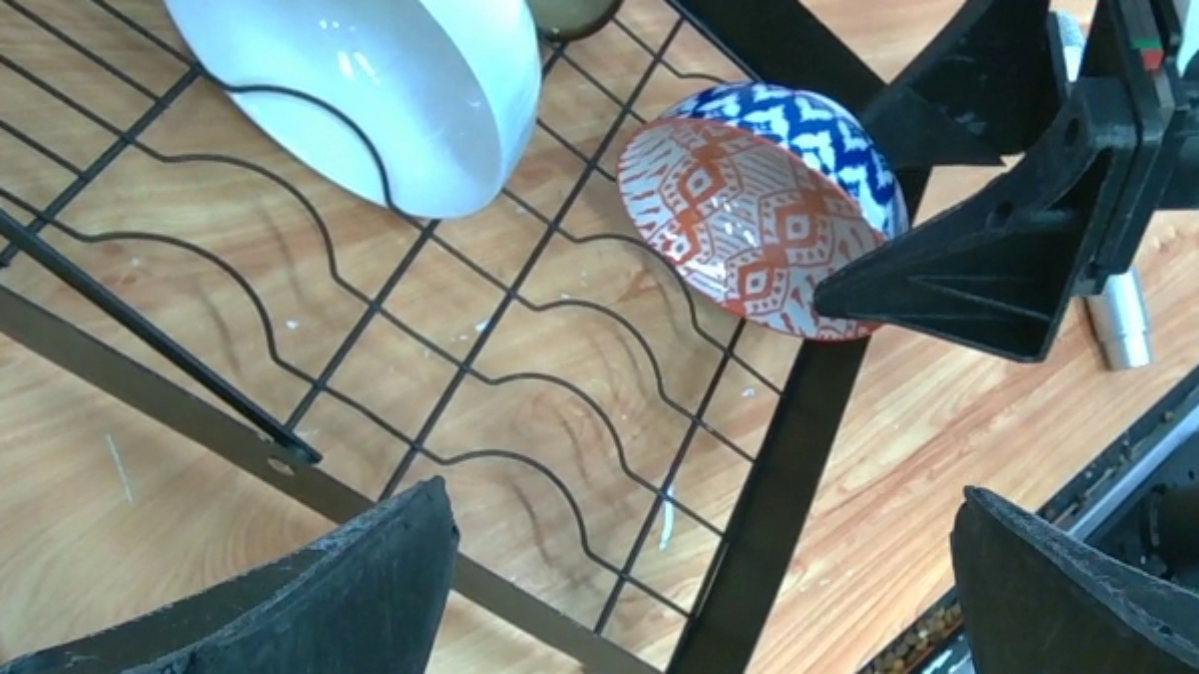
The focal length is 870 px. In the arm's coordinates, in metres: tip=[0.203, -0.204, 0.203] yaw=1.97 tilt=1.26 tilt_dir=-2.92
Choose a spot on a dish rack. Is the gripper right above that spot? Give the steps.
Dish rack: at (361, 344)
Spot straight below the gripper: (494, 578)
Offset right in the picture: about -0.038 m
Offset up in the picture: about 0.089 m
Picture right, in the arm's axes = (cos(yaw), sin(yaw)) = (cos(1.97), sin(1.97)) = (-0.389, 0.921)
Picture up, in the arm's axes = (-sin(yaw), cos(yaw)) = (-0.921, -0.389)
Move = offset right * picture right + offset up * picture up = -0.038 * (-0.389, 0.921) + 0.089 * (-0.921, -0.389) = (-0.067, -0.070) m
New position = tip + move = (0.203, -0.204) + (-0.067, -0.070) = (0.136, -0.274) m
Length of the move = sqrt((-0.067)^2 + (-0.070)^2) = 0.097 m
Lined up (within 0.02 m)? 0.097 >= 0.02, so no
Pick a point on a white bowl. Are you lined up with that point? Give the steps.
White bowl: at (355, 11)
Spot straight below the gripper: (494, 578)
Offset right in the picture: about -0.062 m
Offset up in the picture: about 0.183 m
Picture right, in the arm's axes = (cos(yaw), sin(yaw)) = (cos(1.97), sin(1.97)) = (-0.389, 0.921)
Picture up, in the arm's axes = (-sin(yaw), cos(yaw)) = (-0.921, -0.389)
Move = offset right * picture right + offset up * picture up = -0.062 * (-0.389, 0.921) + 0.183 * (-0.921, -0.389) = (-0.144, -0.128) m
New position = tip + move = (0.203, -0.204) + (-0.144, -0.128) = (0.059, -0.332) m
Length of the move = sqrt((-0.144)^2 + (-0.128)^2) = 0.193 m
Lined up (within 0.02 m)? 0.193 >= 0.02, so no
